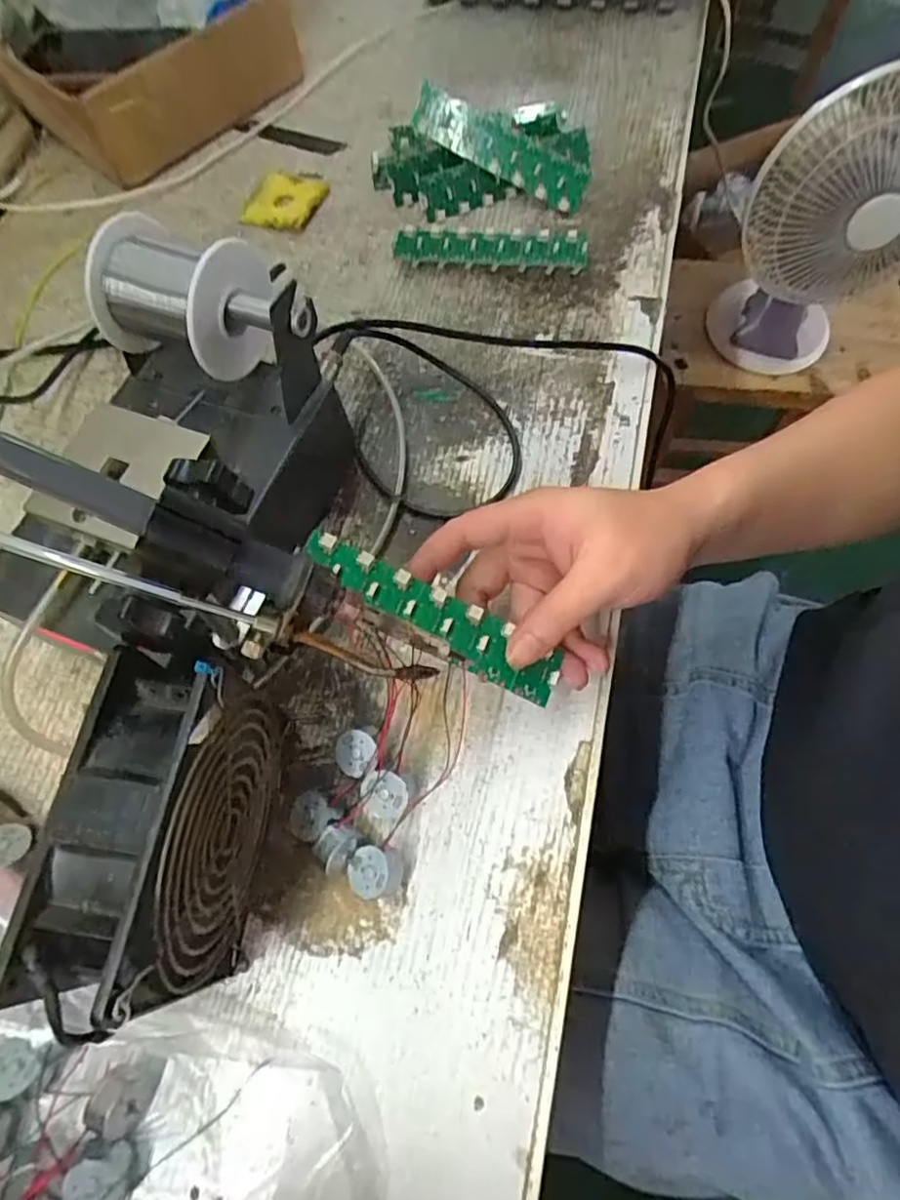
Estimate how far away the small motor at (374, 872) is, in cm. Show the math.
Edges: (346, 871), (403, 871)
Physical size ≈ 2.8 cm
Apparent size = 403 - 346 = 57 px
Focal length ≈ 650 px
Depth = focal length · physical size / apparent size = 650 · 2.8 / 57 = 31.9 cm
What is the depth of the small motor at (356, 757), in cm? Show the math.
Edges: (355, 728), (356, 780)
Physical size ≈ 2.6 cm
Apparent size = √((356 - 355)² + (780 - 728)²) = 52 px
Depth = focal length · physical size / apparent size = 650 · 2.6 / 52 = 32.5 cm
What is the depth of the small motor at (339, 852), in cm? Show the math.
Edges: (349, 827), (325, 872)
Physical size ≈ 2.5 cm
Apparent size = √((349 - 325)² + (872 - 827)²) = 51 px
Depth = focal length · physical size / apparent size = 650 · 2.5 / 51 = 31.9 cm
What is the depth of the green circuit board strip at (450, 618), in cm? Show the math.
Edges: (306, 545), (555, 684)
Physical size ≈ 13.9 cm
Apparent size = √((555 - 306)² + (684 - 545)²) = 285 px
Depth = focal length · physical size / apparent size = 650 · 13.9 / 285 = 31.7 cm
